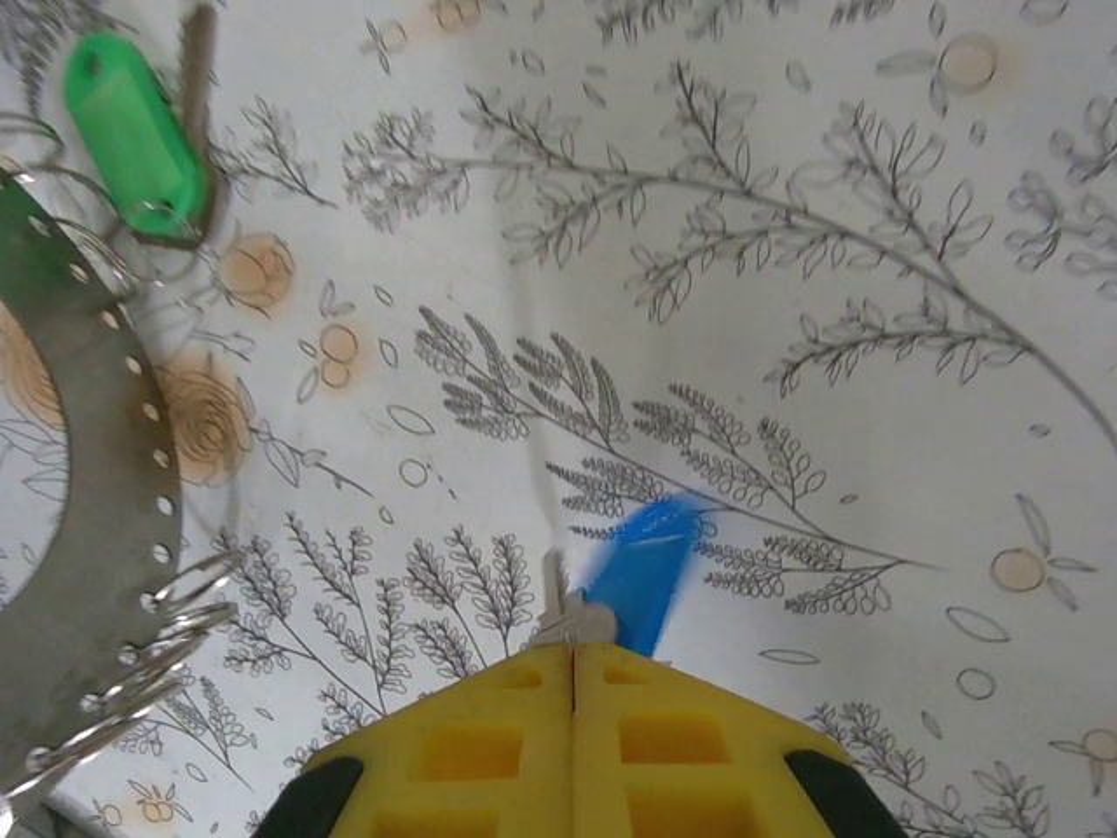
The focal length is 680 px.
The true length of the green key tag, not its pixel size, is 5.2 cm.
